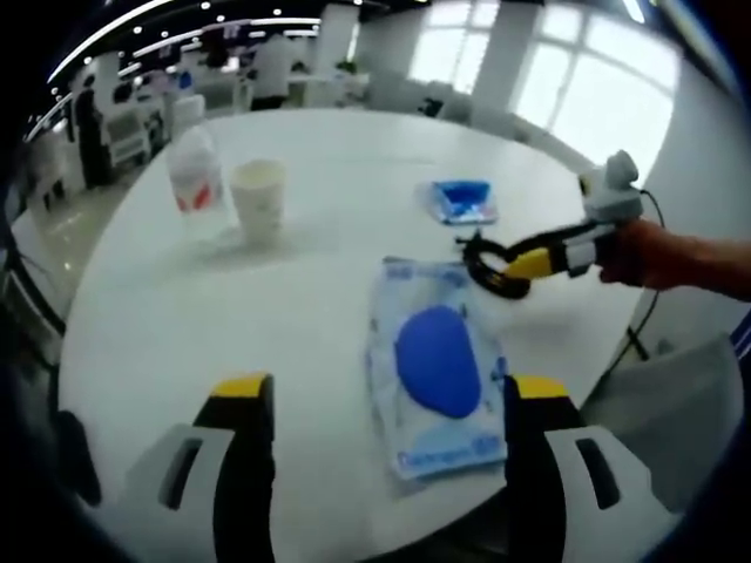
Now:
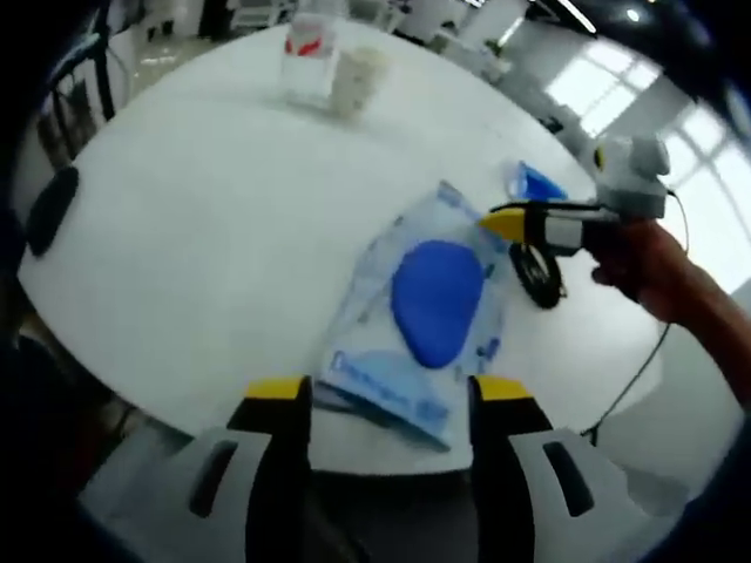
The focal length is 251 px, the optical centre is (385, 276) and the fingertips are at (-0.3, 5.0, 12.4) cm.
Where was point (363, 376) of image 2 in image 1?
[426, 457]
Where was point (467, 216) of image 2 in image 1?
[421, 276]
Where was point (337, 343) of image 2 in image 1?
[393, 448]
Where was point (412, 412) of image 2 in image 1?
[473, 454]
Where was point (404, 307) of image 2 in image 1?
[421, 390]
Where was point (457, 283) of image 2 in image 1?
[446, 339]
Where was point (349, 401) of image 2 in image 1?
[427, 480]
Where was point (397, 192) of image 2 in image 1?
[352, 289]
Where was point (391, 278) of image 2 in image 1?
[397, 375]
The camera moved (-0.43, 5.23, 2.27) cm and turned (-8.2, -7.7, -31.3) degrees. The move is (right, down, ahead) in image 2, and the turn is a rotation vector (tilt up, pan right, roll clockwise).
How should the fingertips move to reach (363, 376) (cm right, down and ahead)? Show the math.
Same point in image 1: (426, 457)
Lens distortion: too large to triangulate
Depth by eye ≈ 13.6 cm
Right of the camera ≈ -1.3 cm
Down from the camera ≈ 5.7 cm
Offset = (right, down, depth) − fingertips = (-1.3, 5.7, 13.6) − (-0.3, 5.0, 12.4) = (-1.0, 0.7, 1.2) cm
Would closing now pinch that exact spot? maybe
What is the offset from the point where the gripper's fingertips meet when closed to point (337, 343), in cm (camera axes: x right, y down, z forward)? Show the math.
Same point in image 1: (393, 448)
Lens distortion: too large to triangulate
Depth by eye ≈ 14.3 cm
Right of the camera = (x − centre x) × depth / focal length = (337 − 385) × 14.3 / 251 = -2.7 cm
Down from the camera = (y − centre y) × depth / focal length = (343 − 276) × 14.3 / 251 = 3.8 cm
Offset = (right, down, depth) − fingertips = (-2.7, 3.8, 14.3) − (-0.3, 5.0, 12.4) = (-2.4, -1.2, 1.9) cm
Would closing now pinch that exact spot? no
